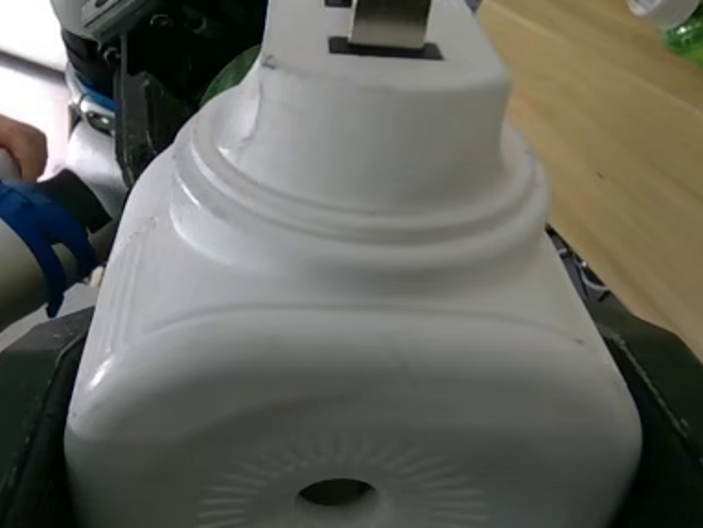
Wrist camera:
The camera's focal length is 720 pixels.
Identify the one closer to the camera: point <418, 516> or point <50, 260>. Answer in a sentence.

The nearer to the camera, of point <418, 516> and point <50, 260>, is point <418, 516>.

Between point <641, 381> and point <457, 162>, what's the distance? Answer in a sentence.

The real-world distance between point <641, 381> and point <457, 162> is approximately 0.032 m.

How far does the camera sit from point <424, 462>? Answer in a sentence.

The distance from the camera to point <424, 462> comes out to 0.070 m.

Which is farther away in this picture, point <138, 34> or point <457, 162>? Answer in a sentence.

Of point <138, 34> and point <457, 162>, the one sitting further away is point <138, 34>.

